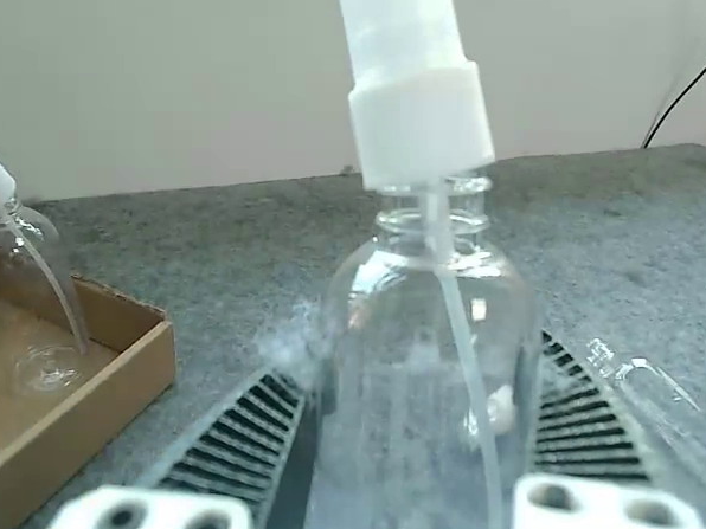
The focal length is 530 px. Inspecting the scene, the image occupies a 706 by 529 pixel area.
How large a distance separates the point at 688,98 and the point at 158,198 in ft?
1.940

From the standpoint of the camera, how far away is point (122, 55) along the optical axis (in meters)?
0.395

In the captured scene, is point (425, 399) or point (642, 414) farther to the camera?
point (642, 414)

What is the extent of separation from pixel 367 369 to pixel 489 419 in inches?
0.95

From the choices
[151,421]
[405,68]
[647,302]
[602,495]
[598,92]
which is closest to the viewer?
[602,495]

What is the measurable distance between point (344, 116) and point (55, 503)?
0.364 m

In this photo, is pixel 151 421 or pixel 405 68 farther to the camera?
pixel 151 421

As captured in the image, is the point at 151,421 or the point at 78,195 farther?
the point at 78,195

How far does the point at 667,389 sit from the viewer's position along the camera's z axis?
0.320m

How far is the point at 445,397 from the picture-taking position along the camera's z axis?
9.5cm

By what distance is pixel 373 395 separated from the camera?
0.303 feet

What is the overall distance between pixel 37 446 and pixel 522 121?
1.669 feet

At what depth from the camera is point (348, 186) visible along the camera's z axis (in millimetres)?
513

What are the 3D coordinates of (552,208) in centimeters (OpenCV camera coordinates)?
(19.1, -5.3, 50.8)

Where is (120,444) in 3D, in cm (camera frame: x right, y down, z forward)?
(-11.1, 8.6, 25.9)

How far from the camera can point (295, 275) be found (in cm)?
38.6

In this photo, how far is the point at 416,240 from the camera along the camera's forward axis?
0.091 m

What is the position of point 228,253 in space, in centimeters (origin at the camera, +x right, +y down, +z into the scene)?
(-9.4, -0.8, 40.2)

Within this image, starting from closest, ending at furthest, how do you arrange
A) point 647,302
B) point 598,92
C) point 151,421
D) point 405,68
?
point 405,68 → point 151,421 → point 647,302 → point 598,92

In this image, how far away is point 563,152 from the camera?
1.974ft

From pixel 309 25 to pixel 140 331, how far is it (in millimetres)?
283

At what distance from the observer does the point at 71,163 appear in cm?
42.1
